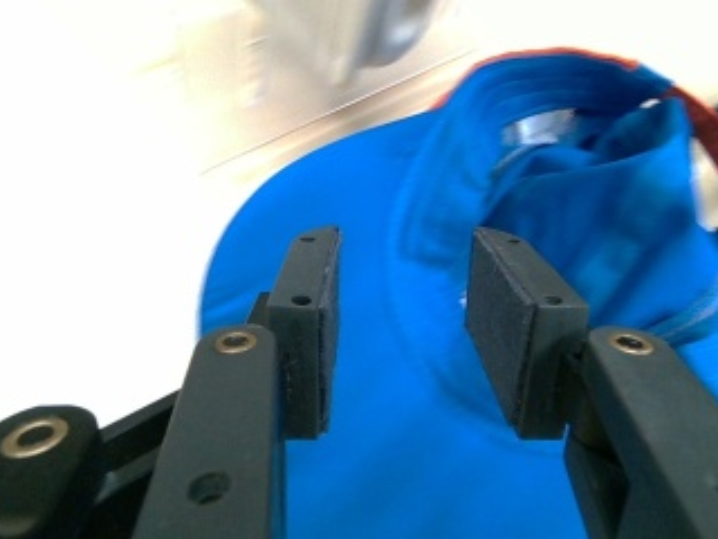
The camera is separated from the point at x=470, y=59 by two hundred seventy-five millimetres.
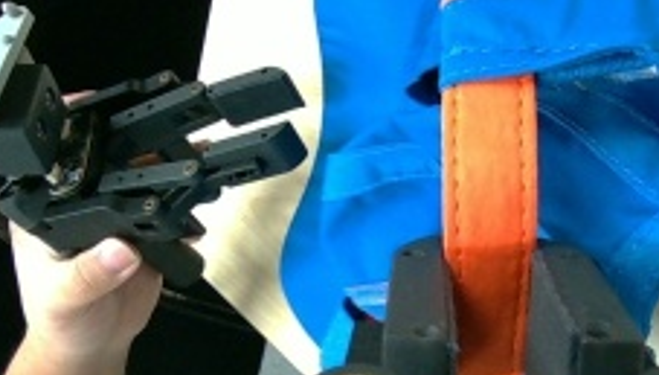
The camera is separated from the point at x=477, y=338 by one hundred twelve millimetres.
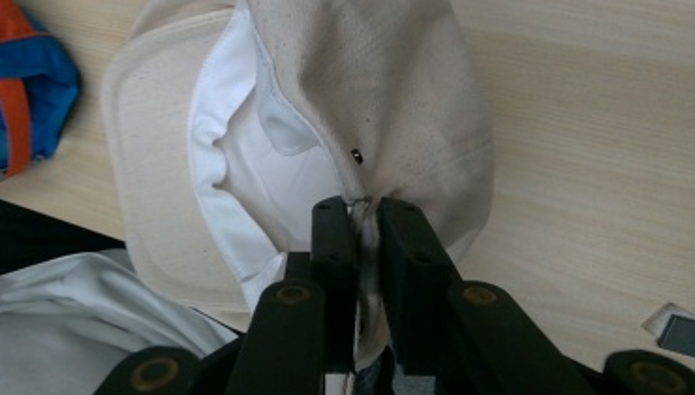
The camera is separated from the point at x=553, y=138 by two hundred eighteen millimetres.
